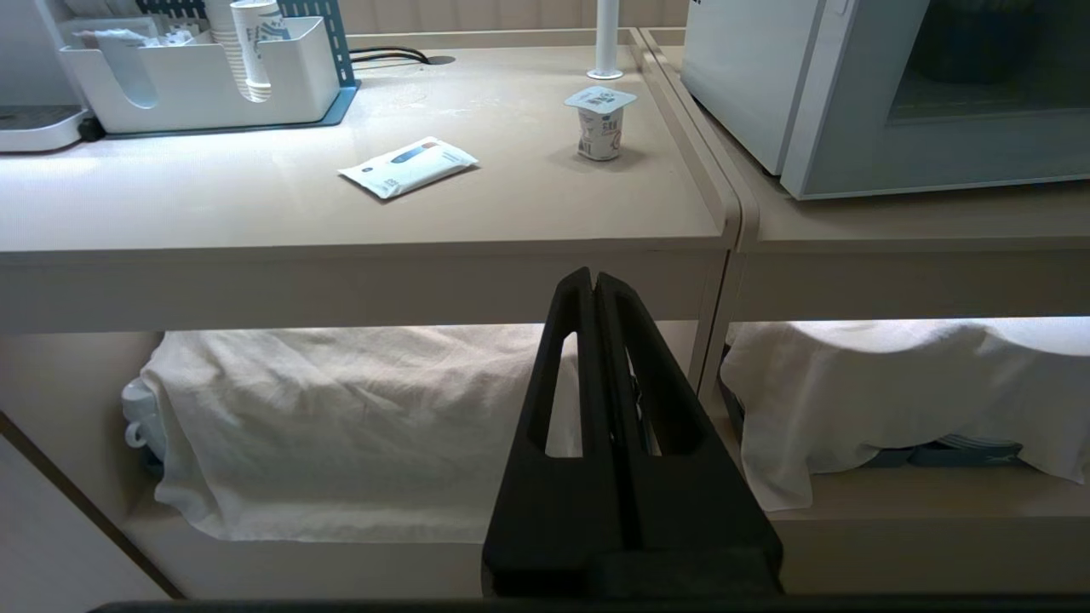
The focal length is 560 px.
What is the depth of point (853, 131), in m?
0.478
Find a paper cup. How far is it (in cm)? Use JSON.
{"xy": [599, 141], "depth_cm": 60.5}
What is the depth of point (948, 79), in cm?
63.1
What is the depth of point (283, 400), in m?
0.808
